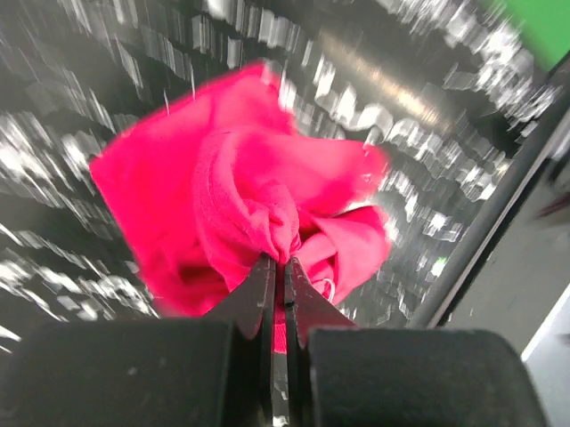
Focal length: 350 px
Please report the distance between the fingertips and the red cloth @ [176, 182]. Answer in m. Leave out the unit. 0.073
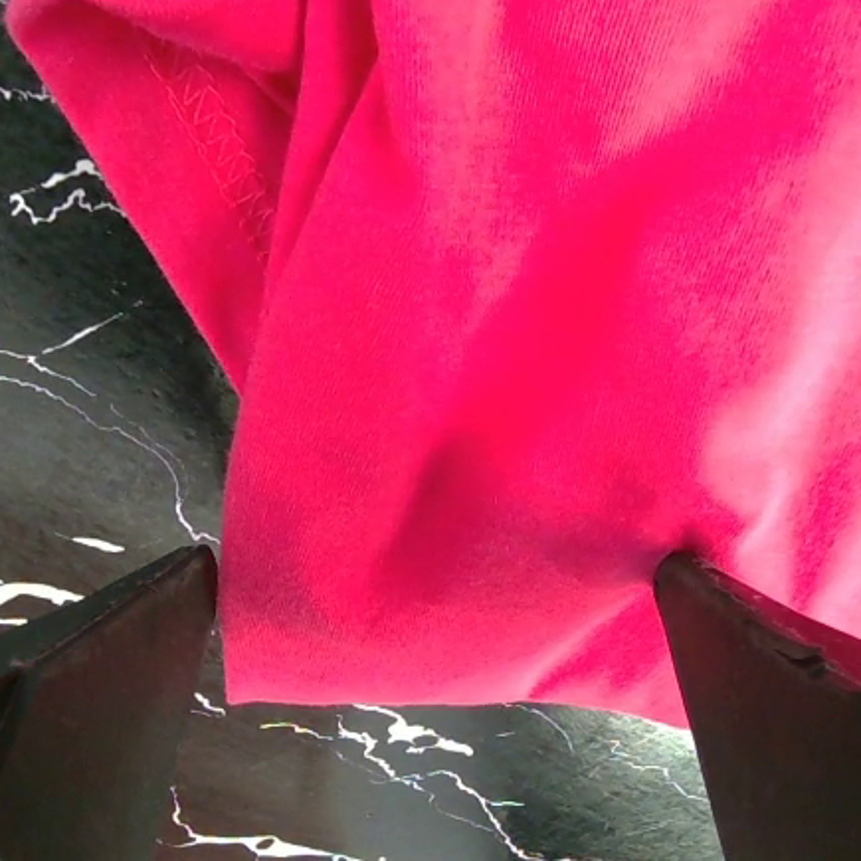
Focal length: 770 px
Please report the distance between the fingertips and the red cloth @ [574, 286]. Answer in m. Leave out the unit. 0.061
